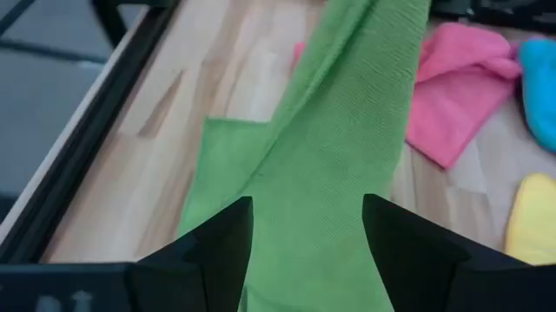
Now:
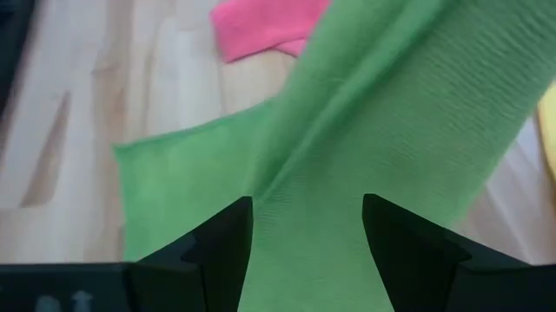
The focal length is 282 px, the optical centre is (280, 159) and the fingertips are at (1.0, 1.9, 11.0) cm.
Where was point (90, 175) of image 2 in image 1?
[182, 130]
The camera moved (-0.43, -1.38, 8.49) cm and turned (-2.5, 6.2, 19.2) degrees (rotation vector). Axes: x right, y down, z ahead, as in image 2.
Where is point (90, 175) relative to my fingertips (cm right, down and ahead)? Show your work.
Match in image 1: (182, 130)
Lens distortion: small
Without the rotation = (182, 130) rotated by (2.5, -6.2, -19.2) degrees = (140, 157)
Shift in x = 140 - 90 = 50 px
Pixels from centre = 140 - 280 = -140 px
Depth = (focal length * move right - pixels from centre * move ahead) / shift = (282 * (-0.43) - (-140) * 8.49) / 50 = (-121.26 - (-1188.6)) / 50 = 1067.34 / 50 = 21.3 cm
Right of the camera = (x - centre x) * depth / focal length = (90 - 280) * 21.3 / 282 = -14.4 cm
Down from the camera = (y - centre y) * depth / focal length = (175 - 159) * 21.3 / 282 = 1.2 cm
Offset = (right, down, depth) - fingertips = (-14.4, 1.2, 21.3) - (1.0, 1.9, 11.0) = (-15.4, -0.7, 10.3) cm
Would the fingertips close on that exact spot? no
